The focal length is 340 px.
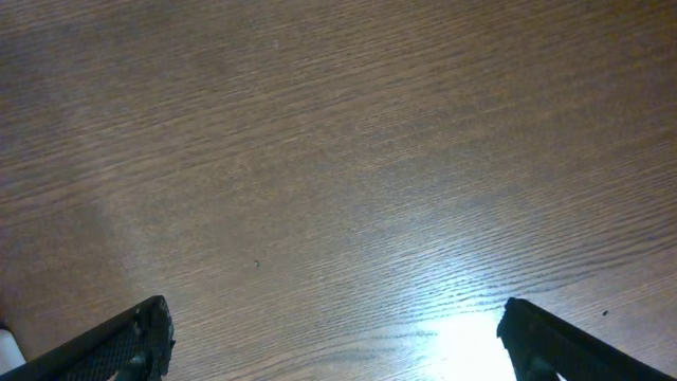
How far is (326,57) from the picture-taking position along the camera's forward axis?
22.4 cm

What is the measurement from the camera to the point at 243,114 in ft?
0.729

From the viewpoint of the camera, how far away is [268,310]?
24.0cm

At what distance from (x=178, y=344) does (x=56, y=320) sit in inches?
3.11

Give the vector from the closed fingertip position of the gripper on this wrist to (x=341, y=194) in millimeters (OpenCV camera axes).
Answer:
(4, -31, 142)

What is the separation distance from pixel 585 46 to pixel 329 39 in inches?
7.28

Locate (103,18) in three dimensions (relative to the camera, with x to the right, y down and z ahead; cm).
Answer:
(-14.1, -10.3, 20.6)

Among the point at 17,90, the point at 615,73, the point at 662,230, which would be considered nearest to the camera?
the point at 17,90

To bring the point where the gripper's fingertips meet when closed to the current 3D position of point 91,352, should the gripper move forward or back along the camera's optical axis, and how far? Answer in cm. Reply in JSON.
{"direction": "back", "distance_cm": 3.0}

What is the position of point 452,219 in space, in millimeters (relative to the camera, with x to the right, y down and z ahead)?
(85, 22, 248)

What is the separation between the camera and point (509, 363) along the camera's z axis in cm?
26.9

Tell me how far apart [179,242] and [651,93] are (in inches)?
14.10

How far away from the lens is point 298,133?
228mm

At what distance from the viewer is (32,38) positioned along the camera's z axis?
0.203 meters

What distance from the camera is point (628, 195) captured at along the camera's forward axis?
264 mm

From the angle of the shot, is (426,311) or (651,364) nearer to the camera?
(426,311)

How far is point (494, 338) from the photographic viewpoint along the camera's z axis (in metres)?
0.265

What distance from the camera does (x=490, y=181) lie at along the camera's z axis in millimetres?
248

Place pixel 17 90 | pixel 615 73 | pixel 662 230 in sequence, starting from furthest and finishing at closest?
pixel 662 230, pixel 615 73, pixel 17 90

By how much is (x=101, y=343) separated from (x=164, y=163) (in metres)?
0.172

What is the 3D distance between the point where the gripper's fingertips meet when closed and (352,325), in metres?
0.168

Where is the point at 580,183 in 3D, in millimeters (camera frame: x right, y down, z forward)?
(185, -4, 257)

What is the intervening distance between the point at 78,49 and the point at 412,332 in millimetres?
291

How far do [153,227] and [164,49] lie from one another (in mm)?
113

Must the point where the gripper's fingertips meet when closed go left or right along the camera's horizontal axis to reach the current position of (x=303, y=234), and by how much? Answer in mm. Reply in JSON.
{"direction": "left", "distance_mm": 22}

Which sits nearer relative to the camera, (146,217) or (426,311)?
(146,217)

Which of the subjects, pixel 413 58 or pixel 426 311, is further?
pixel 426 311
